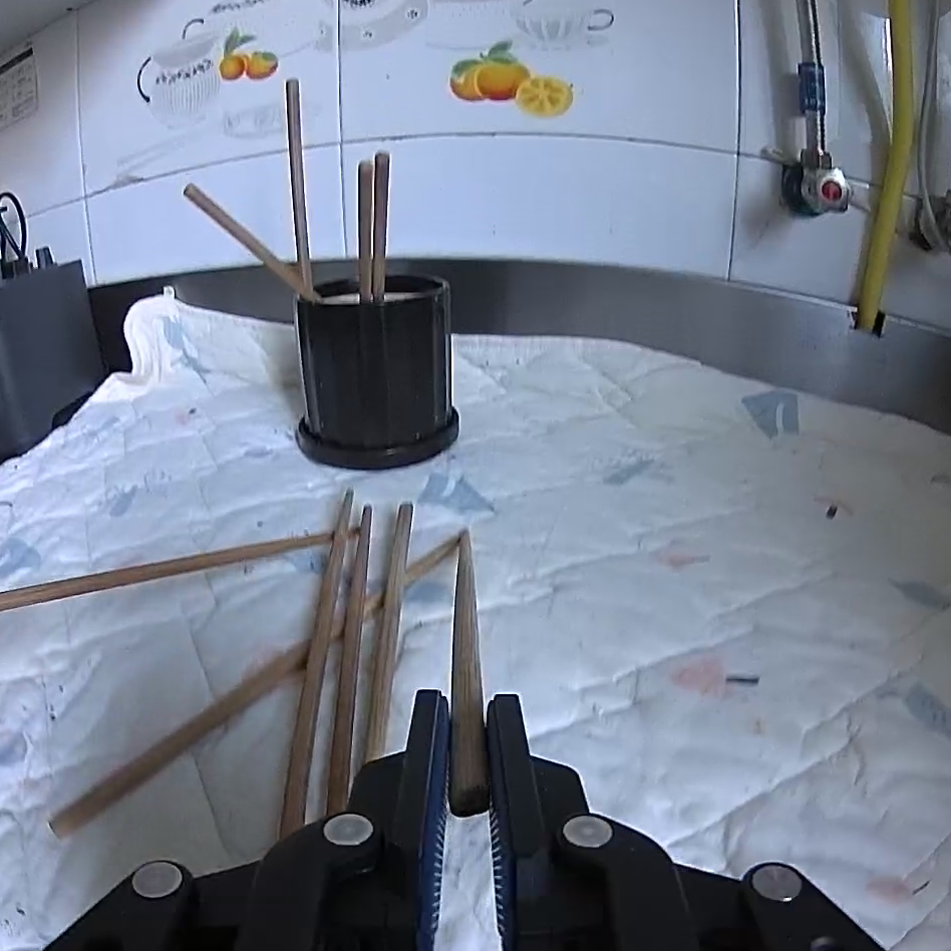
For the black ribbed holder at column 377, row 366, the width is 10 cm.
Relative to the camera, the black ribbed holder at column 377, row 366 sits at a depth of 36 cm.
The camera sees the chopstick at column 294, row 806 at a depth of 19 cm.
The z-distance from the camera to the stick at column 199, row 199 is 27 cm.
